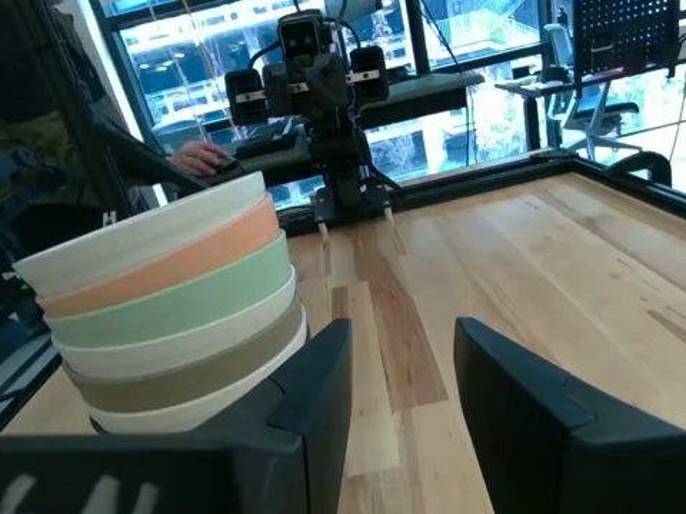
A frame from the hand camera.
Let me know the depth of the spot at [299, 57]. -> 546 millimeters.
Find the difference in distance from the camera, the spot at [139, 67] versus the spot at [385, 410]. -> 3122 millimeters.
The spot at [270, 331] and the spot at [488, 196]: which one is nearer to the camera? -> The spot at [270, 331].
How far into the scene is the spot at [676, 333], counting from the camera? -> 342 millimeters.
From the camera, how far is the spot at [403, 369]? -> 382 millimeters.
